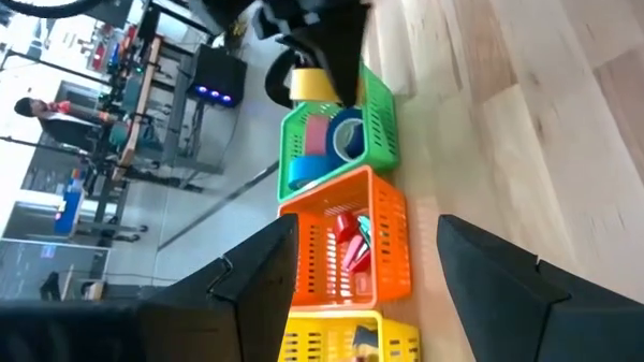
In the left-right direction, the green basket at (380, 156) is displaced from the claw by two centimetres right.
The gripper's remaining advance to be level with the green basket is twenty centimetres.
